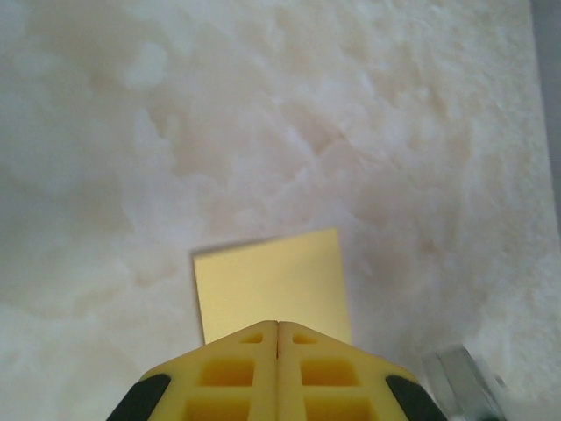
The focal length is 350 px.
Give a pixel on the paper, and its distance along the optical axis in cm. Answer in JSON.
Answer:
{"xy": [271, 280], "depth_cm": 18.3}

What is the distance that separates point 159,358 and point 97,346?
25 millimetres

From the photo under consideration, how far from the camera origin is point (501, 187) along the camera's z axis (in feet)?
1.29

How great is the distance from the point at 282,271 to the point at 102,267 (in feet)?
0.30

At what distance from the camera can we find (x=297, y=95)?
20.4 centimetres

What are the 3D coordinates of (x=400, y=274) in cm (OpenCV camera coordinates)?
(9.3, 4.6, 25.6)

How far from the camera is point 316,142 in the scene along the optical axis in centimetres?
21.1

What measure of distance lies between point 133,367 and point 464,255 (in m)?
0.30

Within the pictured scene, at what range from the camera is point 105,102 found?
13.9cm

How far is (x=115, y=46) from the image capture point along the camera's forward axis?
142 millimetres

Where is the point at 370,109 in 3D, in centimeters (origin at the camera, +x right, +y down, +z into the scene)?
(6.9, -7.5, 24.7)

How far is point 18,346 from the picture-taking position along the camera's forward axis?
11.6 cm

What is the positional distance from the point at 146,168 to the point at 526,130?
512 mm

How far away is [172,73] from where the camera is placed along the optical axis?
15.7 centimetres

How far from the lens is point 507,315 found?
377 millimetres

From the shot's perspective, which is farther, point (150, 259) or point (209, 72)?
point (209, 72)

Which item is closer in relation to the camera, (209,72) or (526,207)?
(209,72)

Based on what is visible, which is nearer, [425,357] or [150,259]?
[150,259]
